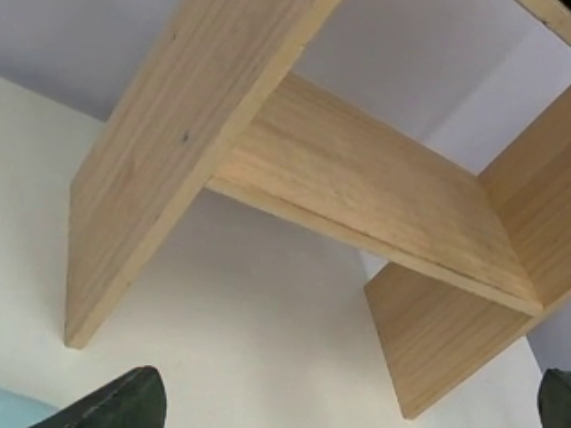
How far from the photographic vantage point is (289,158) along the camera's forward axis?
0.553m

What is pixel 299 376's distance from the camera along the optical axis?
714 millimetres

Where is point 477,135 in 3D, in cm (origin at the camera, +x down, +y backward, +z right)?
(-10.6, -94.1, 26.0)

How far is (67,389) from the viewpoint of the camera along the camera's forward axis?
0.550 metres

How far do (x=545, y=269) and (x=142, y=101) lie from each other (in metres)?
0.408

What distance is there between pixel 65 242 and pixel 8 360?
0.145m

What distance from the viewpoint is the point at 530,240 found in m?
0.700

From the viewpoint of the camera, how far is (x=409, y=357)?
2.595 ft

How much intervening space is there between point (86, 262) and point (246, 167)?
17.8cm

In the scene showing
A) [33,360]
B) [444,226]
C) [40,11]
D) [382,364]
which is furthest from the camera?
[382,364]

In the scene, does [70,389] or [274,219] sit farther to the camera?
[274,219]

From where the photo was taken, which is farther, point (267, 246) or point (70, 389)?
point (267, 246)

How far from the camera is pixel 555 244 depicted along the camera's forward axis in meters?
0.673

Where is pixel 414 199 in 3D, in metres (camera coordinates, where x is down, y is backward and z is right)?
(-0.013, -0.645, 0.120)

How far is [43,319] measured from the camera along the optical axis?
23.05 inches

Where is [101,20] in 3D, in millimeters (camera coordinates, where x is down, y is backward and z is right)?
(-194, -763, -185)

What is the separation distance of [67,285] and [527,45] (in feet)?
1.957

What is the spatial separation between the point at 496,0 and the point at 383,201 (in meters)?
0.346

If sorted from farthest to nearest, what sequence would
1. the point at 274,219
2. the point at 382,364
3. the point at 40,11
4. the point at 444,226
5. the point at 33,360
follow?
the point at 274,219, the point at 382,364, the point at 40,11, the point at 444,226, the point at 33,360

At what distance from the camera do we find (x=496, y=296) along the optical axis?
2.068 feet

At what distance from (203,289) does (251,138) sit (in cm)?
23.5

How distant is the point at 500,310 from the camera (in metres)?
0.701

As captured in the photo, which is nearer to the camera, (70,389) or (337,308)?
(70,389)
